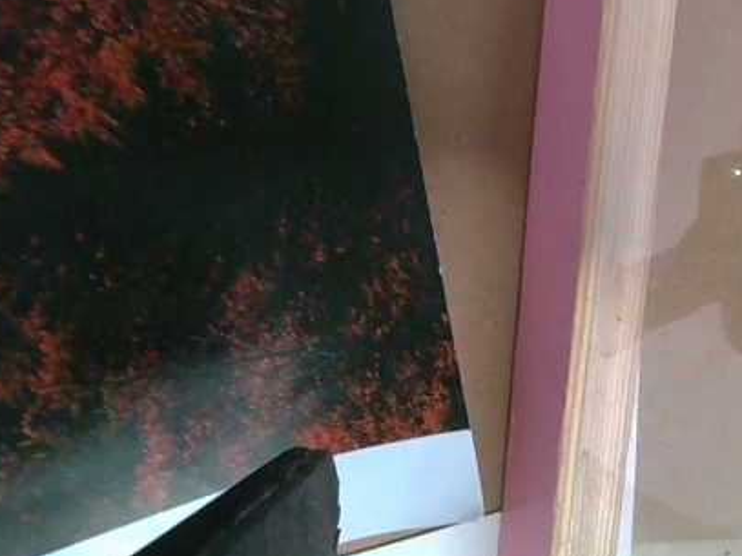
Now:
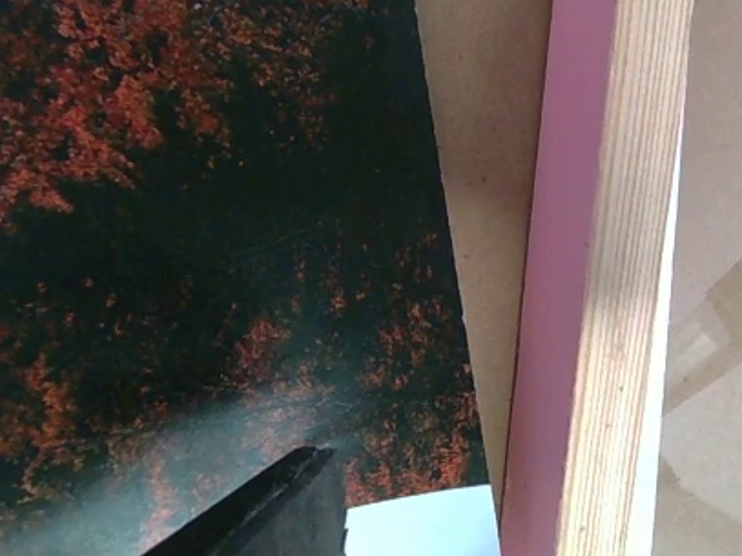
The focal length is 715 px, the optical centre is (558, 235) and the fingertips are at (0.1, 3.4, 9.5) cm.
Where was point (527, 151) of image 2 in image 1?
[498, 108]
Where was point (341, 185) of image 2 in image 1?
[319, 142]
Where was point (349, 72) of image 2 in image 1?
[323, 34]
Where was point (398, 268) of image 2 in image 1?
[376, 223]
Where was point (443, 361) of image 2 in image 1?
[422, 312]
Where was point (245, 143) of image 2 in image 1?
[225, 102]
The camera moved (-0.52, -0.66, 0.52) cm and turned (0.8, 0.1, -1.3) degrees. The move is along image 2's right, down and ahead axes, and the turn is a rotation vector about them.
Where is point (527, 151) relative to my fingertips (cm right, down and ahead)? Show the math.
Match in image 1: (498, 108)
Lens distortion: small
Corrected for the turn = (498, 108) rotated by (-0.8, -0.1, 1.3) degrees = (500, 117)
Parallax in y = 117 − 151 = -34 px
Pixels from centre = 117 − 235 = -118 px
Depth = (focal length × move down − pixels from centre × move ahead) ÷ parallax = (715 × (-0.66) − (-118) × 0.52) ÷ (-34) = (-471.9 − (-61.36)) ÷ (-34) = -410.54 ÷ (-34) = 12.1 cm
Right of the camera = (x − centre x) × depth ÷ focal length = (527 − 558) × 12.1 ÷ 715 = -0.5 cm
Down from the camera = (y − centre y) × depth ÷ focal length = (151 − 235) × 12.1 ÷ 715 = -1.4 cm
Offset = (right, down, depth) − fingertips = (-0.5, -1.4, 12.1) − (0.1, 3.4, 9.5) = (-0.6, -4.8, 2.6) cm
Would the fingertips close on that exact spot? no
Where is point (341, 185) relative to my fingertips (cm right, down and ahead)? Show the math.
Match in image 1: (319, 142)
Lens distortion: small
Corrected for the turn = (319, 142) rotated by (-0.8, -0.1, 1.3) degrees = (320, 147)
Parallax in y = 147 − 185 = -38 px
Pixels from centre = 147 − 235 = -88 px
Depth = (focal length × move down − pixels from centre × move ahead) ÷ parallax = (715 × (-0.66) − (-88) × 0.52) ÷ (-38) = (-471.9 − (-45.76)) ÷ (-38) = -426.14 ÷ (-38) = 11.2 cm
Right of the camera = (x − centre x) × depth ÷ focal length = (341 − 558) × 11.2 ÷ 715 = -3.4 cm
Down from the camera = (y − centre y) × depth ÷ focal length = (185 − 235) × 11.2 ÷ 715 = -0.8 cm
Offset = (right, down, depth) − fingertips = (-3.4, -0.8, 11.2) − (0.1, 3.4, 9.5) = (-3.5, -4.2, 1.7) cm
Would the fingertips close on that exact spot? no
